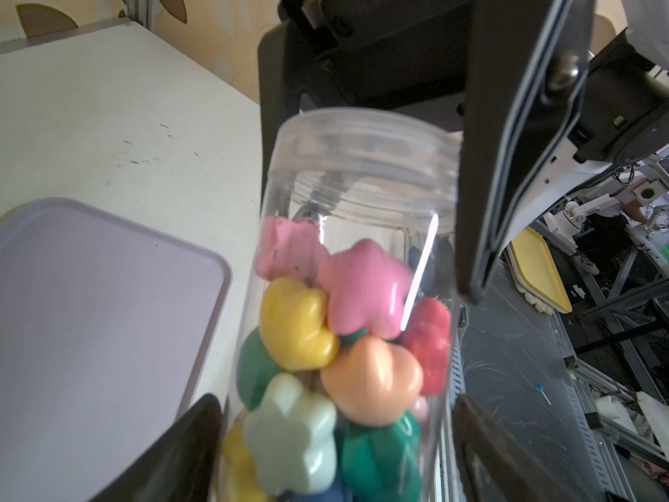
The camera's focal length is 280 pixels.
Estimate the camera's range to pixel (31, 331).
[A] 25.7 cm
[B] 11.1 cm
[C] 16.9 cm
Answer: [A]
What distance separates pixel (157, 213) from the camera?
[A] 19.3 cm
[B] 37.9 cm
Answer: [B]
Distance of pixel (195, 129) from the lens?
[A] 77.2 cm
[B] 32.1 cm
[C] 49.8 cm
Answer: [C]
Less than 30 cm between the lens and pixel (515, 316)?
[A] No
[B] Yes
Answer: [A]
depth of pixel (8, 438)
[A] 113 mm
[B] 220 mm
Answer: [B]
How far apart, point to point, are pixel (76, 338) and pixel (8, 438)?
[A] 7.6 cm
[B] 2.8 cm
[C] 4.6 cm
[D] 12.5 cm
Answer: [A]
